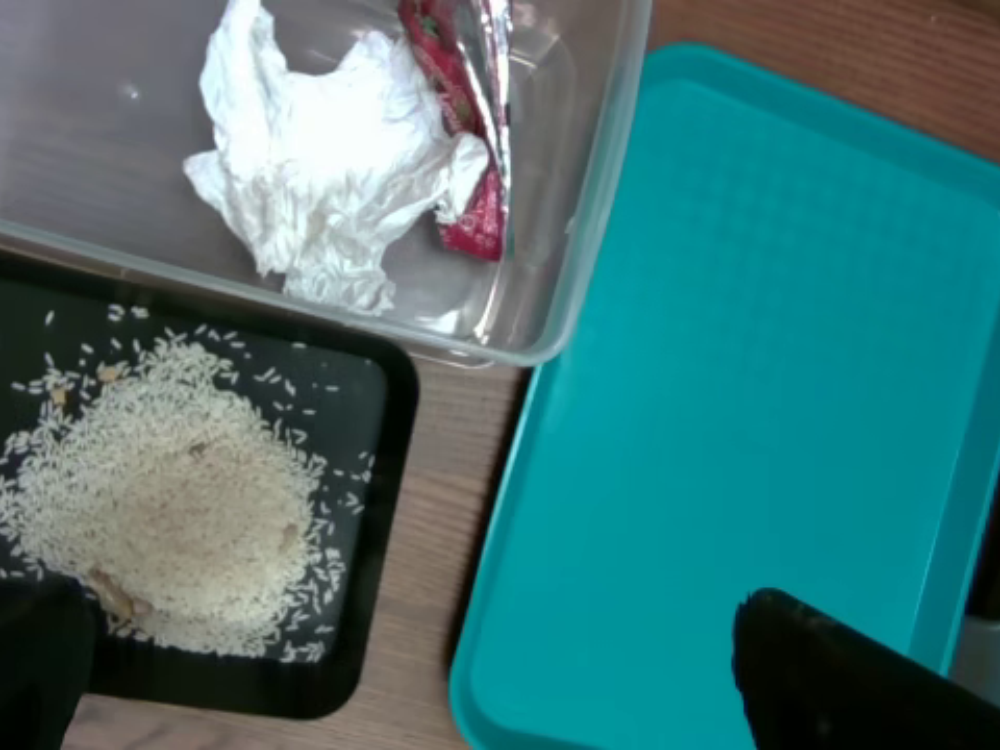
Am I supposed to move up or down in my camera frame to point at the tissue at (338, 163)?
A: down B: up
B: up

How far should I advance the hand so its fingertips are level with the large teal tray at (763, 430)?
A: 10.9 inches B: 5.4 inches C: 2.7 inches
A: 10.9 inches

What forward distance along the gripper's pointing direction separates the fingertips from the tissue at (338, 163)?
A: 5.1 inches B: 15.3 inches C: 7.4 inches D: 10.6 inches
D: 10.6 inches

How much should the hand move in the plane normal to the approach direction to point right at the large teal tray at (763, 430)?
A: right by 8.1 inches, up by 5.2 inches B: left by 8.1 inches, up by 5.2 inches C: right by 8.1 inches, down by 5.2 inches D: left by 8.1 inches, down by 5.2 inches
C: right by 8.1 inches, down by 5.2 inches

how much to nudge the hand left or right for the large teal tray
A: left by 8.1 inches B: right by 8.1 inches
B: right by 8.1 inches

